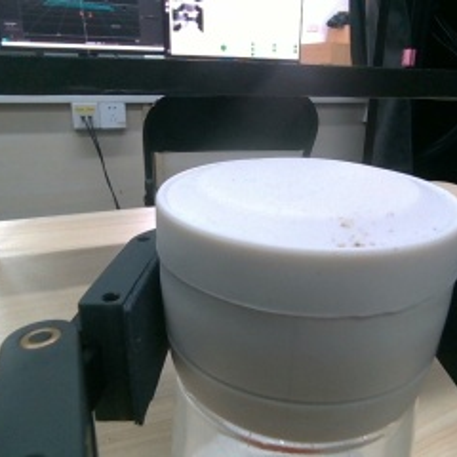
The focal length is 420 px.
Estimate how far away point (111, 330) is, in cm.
7.1
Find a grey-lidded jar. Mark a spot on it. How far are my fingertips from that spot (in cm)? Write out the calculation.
Where the fingertips would meet: pixel (290, 256), depth ~ 11.4 cm
Grey-lidded jar: pixel (309, 277), depth ~ 6.0 cm
Ahead = object depth - fingertip depth = 6.0 - 11.4 = -5.4 cm
Right of the fingertips ~ -0.2 cm
Down from the fingertips ~ -0.1 cm
Distance = sqrt(ahead**2 + right**2 + down**2) = sqrt((-5.4)**2 + (-0.2)**2 + (-0.1)**2) = 5.4 cm
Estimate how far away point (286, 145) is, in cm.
106.9
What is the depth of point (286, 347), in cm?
6.4
